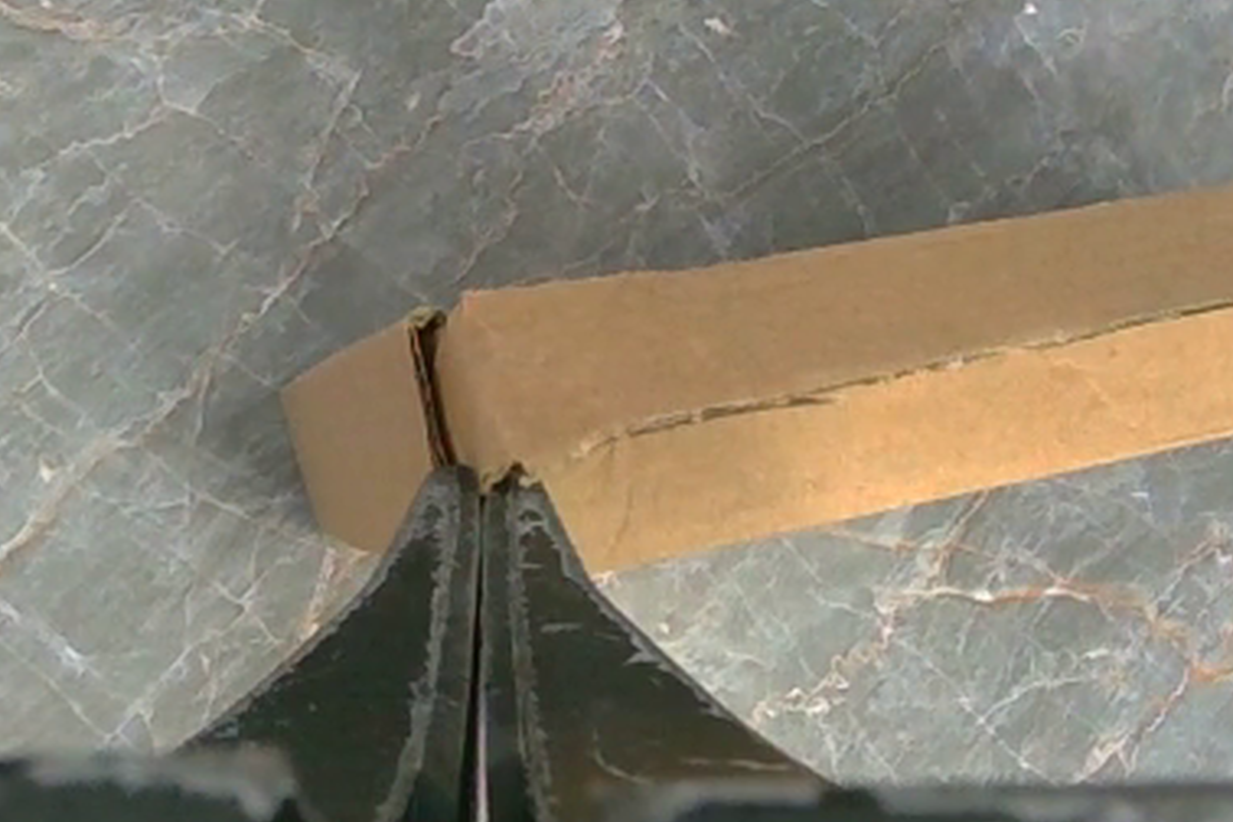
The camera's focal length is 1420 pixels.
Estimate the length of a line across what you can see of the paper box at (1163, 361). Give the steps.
Physical size ≈ 3.3 cm
Opposite edges: (1140, 200), (1176, 449)
Size in pixels = √((1176 − 1140)² + (449 − 200)²) = 252 px
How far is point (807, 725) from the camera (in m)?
0.296
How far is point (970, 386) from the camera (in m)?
0.158
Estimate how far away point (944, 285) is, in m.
0.168
